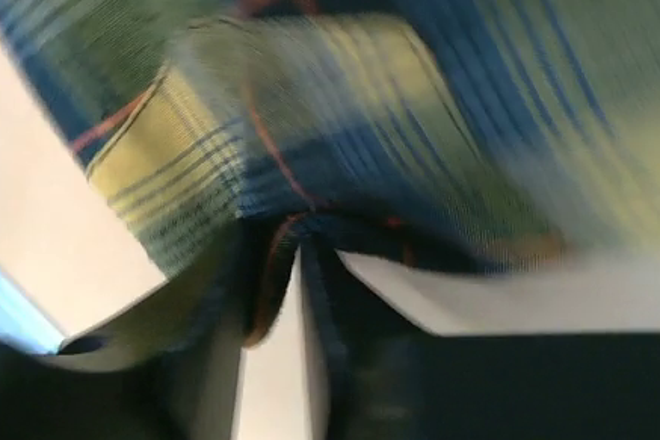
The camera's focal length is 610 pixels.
Relative to my fingers, the plaid cloth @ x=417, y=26 is on my right.
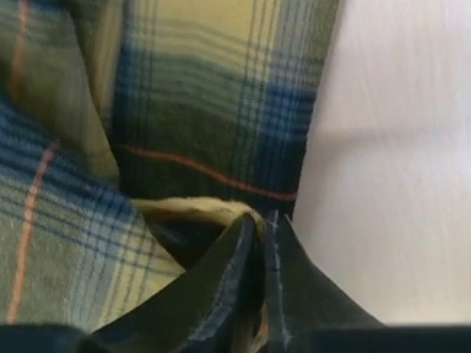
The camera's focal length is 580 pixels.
Relative to my fingers, the plaid shirt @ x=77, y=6 is on my left.
